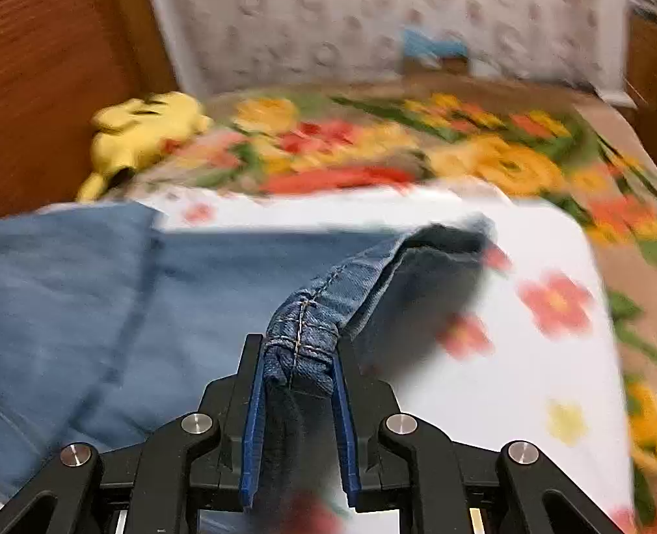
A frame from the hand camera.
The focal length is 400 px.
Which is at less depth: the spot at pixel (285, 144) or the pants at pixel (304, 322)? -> the pants at pixel (304, 322)
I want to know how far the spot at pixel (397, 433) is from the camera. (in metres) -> 0.078 metres
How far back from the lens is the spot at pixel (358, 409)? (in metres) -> 0.089 metres
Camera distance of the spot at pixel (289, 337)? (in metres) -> 0.127 metres
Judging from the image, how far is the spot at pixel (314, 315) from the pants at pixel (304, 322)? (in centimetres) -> 0.5 centimetres
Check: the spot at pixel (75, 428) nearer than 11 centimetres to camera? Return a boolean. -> false
